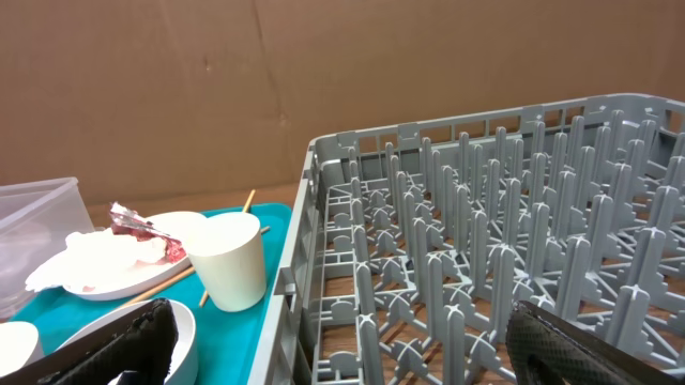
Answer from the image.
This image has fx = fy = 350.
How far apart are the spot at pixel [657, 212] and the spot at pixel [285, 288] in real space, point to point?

332 mm

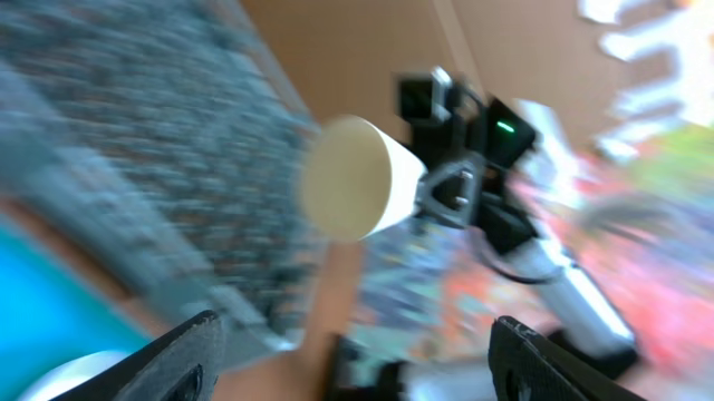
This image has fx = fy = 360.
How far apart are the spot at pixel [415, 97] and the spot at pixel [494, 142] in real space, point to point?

103 mm

